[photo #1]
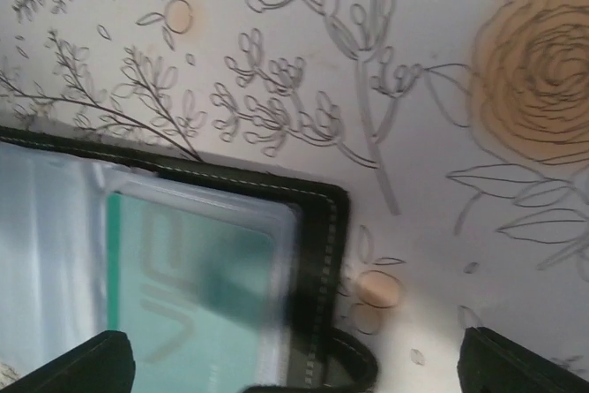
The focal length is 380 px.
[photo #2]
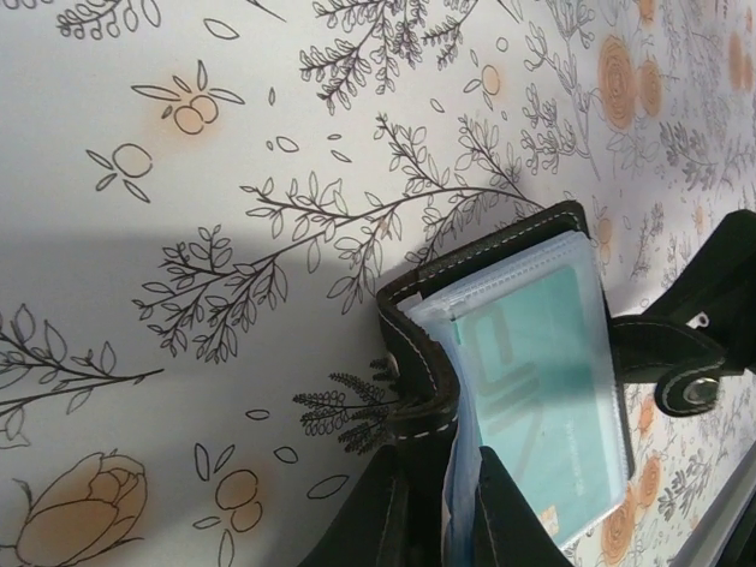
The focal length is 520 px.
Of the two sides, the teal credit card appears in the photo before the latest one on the left.
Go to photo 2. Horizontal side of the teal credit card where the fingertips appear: left
